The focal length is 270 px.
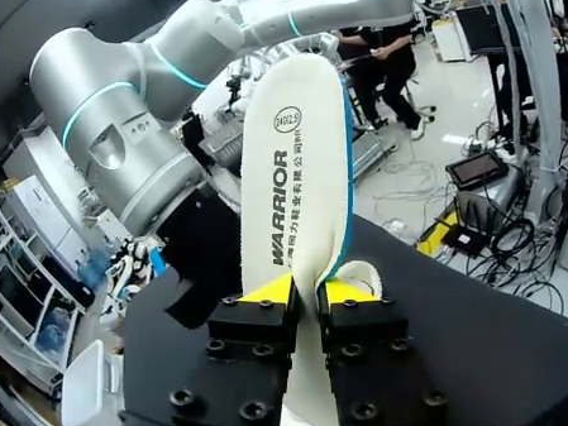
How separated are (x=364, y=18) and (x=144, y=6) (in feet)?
15.54

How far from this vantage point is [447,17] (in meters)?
2.52

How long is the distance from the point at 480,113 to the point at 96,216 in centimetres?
523.3

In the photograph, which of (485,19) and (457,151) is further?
(457,151)

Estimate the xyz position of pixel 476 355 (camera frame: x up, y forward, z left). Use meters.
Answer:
(-0.182, 0.224, -0.219)

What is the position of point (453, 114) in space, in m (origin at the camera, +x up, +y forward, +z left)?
(0.866, 1.956, -1.537)

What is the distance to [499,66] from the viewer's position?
81.7cm

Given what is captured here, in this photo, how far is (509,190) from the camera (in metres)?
0.82

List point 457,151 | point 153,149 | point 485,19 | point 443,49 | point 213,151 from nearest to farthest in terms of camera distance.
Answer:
point 153,149, point 485,19, point 213,151, point 457,151, point 443,49

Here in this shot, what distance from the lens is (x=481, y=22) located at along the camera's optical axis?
0.68 metres

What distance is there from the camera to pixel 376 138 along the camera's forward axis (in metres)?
1.89

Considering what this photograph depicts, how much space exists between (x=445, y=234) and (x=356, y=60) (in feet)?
5.95

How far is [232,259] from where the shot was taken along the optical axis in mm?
236

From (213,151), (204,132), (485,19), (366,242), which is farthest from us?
(204,132)

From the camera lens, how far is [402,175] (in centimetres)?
175.0

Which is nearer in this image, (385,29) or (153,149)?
(153,149)

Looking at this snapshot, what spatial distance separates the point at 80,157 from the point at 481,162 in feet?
4.27

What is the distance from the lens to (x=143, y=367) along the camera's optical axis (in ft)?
1.61

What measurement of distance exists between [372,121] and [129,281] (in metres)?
2.45

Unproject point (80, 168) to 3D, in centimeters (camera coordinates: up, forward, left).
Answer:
(3.4, 20.1, 19.8)

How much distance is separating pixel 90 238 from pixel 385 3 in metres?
4.54

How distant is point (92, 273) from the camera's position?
3001mm

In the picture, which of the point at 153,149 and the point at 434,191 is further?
the point at 434,191
